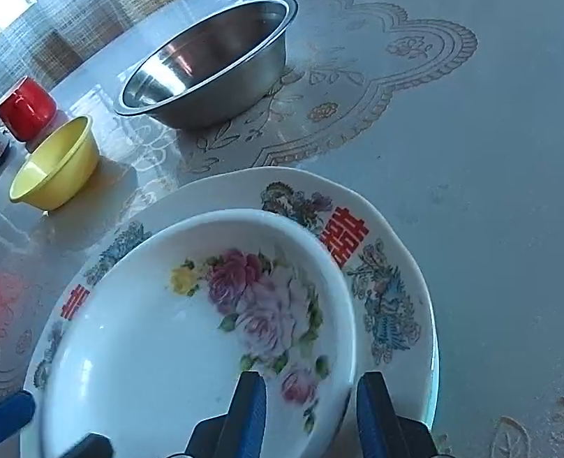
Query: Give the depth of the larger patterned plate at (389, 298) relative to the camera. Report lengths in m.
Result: The depth is 0.139 m.
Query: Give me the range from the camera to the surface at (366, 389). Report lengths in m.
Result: The surface at (366, 389) sits about 0.106 m away.
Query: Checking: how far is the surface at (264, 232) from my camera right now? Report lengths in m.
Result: The depth is 0.180 m.
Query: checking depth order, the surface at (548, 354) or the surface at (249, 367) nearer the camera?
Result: Going with the surface at (548, 354).
